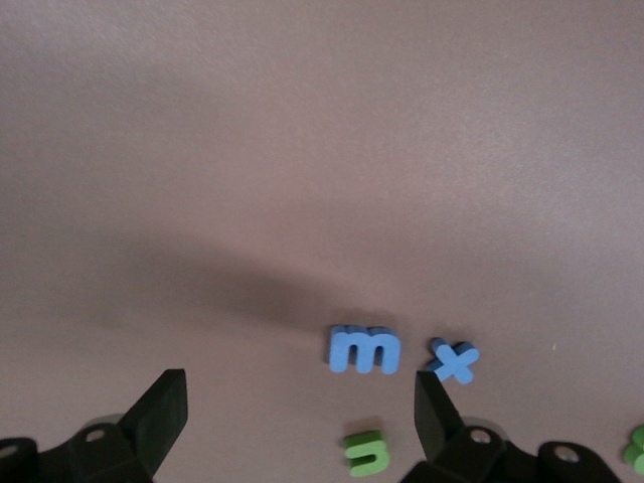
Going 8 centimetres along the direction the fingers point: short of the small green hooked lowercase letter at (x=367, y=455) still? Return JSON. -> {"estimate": false}
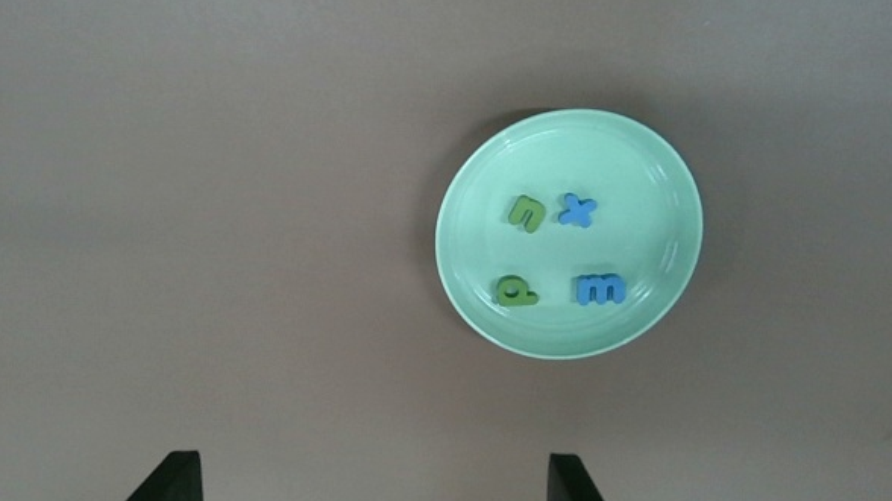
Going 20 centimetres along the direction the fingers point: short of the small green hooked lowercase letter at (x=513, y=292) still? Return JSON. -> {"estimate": true}
